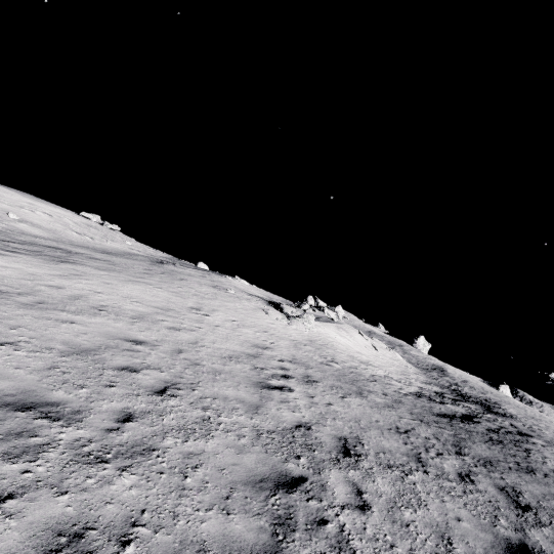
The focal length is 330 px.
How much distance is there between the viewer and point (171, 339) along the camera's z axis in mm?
10468

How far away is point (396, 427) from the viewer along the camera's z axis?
10.0 metres

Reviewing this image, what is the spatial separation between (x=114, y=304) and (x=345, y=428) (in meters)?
8.49

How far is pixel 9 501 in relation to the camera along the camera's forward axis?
3.41 meters

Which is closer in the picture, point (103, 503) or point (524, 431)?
point (103, 503)

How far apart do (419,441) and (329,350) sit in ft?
24.9

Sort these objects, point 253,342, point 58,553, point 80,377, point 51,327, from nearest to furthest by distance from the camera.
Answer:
1. point 58,553
2. point 80,377
3. point 51,327
4. point 253,342

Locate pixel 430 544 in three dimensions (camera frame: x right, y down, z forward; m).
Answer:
(2.29, 3.98, 5.16)

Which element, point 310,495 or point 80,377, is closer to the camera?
point 310,495

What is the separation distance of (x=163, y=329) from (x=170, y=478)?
7.00 m

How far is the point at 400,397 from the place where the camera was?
47.7 feet

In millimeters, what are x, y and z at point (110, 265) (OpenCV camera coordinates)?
(-8506, -574, 16661)

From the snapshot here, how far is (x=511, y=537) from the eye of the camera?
6181 millimetres

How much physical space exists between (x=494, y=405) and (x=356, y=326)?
2412 centimetres

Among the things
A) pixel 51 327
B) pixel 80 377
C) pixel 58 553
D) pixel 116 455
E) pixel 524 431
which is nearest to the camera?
pixel 58 553

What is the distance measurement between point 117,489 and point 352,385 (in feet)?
34.2

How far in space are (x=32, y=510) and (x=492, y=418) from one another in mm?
19462

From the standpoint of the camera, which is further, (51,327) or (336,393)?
(336,393)

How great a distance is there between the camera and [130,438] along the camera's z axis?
5081 mm

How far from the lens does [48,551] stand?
307cm

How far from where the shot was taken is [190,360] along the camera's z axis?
9.25m

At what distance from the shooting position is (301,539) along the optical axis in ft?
14.2

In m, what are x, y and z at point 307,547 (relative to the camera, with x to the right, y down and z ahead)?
(0.38, 3.30, 4.22)
